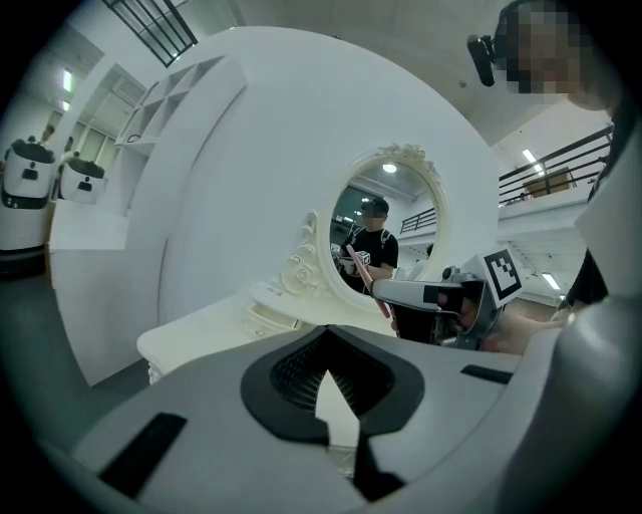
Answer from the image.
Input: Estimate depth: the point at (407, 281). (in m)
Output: 0.160m
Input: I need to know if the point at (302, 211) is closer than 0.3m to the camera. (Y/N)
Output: N
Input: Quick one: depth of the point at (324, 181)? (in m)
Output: 0.565m
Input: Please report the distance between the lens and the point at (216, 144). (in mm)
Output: 610mm
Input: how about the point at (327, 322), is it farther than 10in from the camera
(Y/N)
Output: Y
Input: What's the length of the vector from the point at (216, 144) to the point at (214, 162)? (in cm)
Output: 12.2cm
